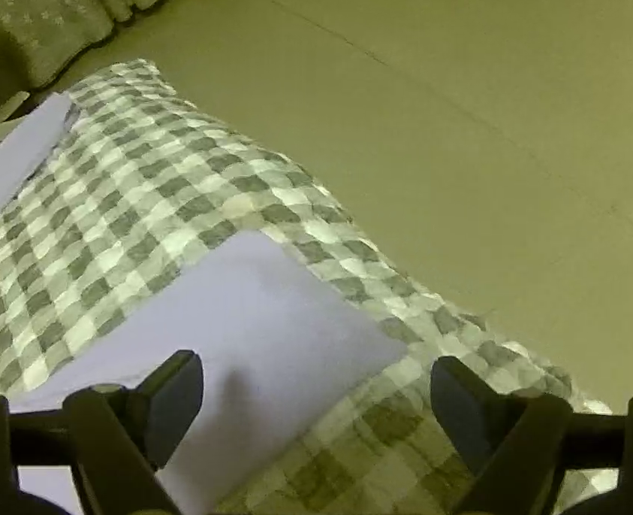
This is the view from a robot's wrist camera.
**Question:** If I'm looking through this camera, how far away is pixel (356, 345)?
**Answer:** 196 mm

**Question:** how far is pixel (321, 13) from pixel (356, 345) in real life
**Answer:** 1222 mm

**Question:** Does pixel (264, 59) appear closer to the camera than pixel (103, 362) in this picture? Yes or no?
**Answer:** no

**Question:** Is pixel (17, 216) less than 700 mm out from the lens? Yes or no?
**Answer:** yes

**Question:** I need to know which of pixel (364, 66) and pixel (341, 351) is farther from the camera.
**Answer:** pixel (364, 66)

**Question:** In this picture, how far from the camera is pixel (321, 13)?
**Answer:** 1252 mm

